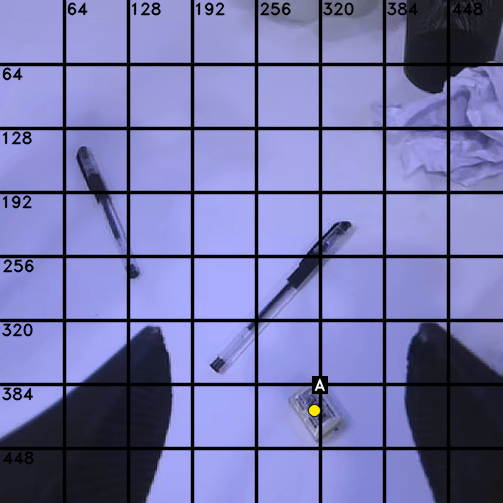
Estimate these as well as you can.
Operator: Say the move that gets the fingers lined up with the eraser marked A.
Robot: Adjust 0.8 inches to the right and 6.7 inches down.
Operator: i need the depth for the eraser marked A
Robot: Approximately 13.1 inches.
